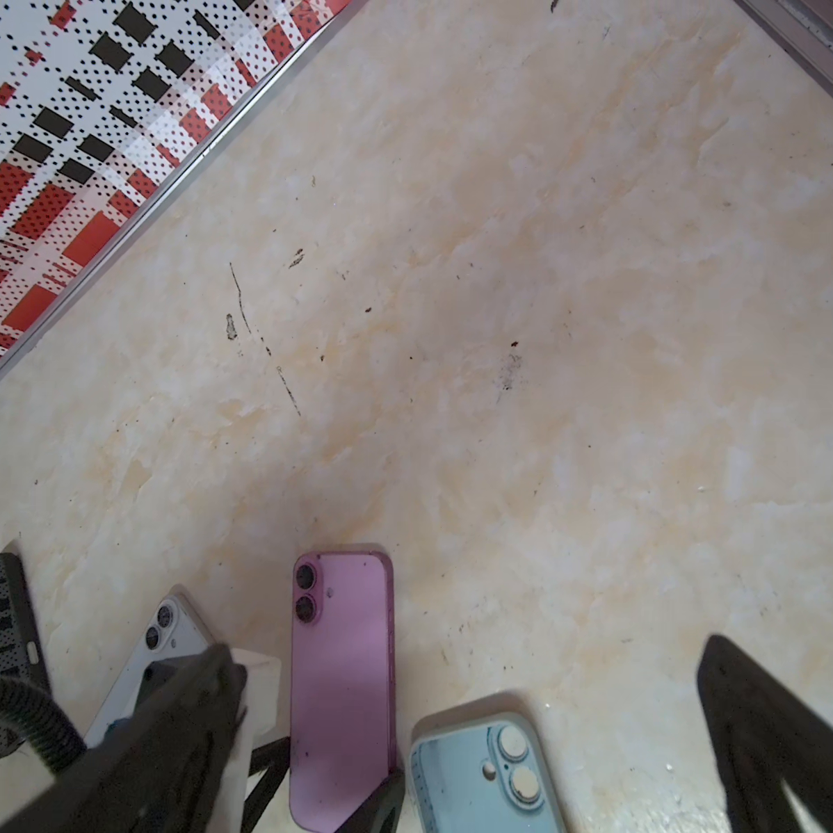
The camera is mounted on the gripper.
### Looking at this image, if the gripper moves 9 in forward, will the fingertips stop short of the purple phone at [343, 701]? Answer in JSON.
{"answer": false}

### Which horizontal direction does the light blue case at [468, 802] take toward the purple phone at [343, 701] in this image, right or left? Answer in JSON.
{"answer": "left"}

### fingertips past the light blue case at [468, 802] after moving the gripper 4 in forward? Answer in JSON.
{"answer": true}

